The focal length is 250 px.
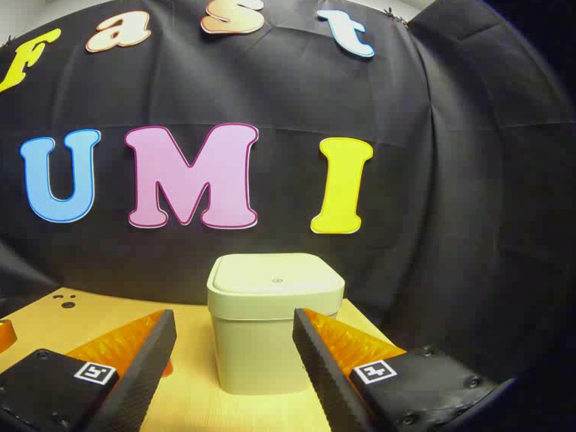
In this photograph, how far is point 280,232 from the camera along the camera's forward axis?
2.180ft

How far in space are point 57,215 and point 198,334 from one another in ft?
1.89

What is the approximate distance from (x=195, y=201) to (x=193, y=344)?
42.9 cm

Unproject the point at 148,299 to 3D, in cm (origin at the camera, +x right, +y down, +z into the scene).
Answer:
(-44.7, 32.5, 67.1)

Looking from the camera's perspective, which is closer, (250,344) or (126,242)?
(250,344)

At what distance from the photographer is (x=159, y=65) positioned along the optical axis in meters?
0.47

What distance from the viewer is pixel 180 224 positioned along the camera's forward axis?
1.956ft

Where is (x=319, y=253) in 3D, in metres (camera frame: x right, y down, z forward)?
(0.097, 0.123, 0.710)

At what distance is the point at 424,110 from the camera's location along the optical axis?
66.1 cm

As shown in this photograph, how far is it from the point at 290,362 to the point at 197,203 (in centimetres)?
47.1

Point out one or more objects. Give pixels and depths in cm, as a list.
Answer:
- garbage bin (275, 324): 30.1 cm

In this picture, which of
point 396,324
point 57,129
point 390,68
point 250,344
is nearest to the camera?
point 250,344

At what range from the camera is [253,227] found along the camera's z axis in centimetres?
64.4

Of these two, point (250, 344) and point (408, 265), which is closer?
point (250, 344)

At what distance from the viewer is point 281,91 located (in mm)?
568

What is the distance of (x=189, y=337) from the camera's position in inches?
21.08

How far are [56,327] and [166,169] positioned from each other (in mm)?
634

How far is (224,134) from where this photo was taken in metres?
0.56
